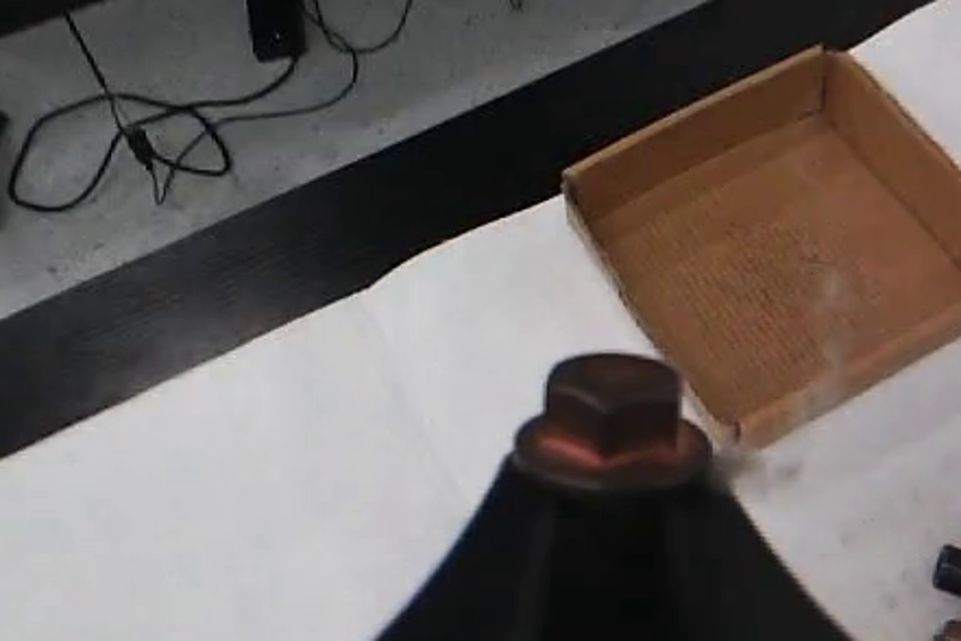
### closer to camera: the bolt or the box?
Between the bolt and the box, the one that comes first in depth is the bolt.

### For the box, is its width over 3 inches?
yes

### Work out how far the box near (x=909, y=177) is from the bolt near (x=611, y=413).
The straight-line distance between the box and the bolt is 17.6 inches.

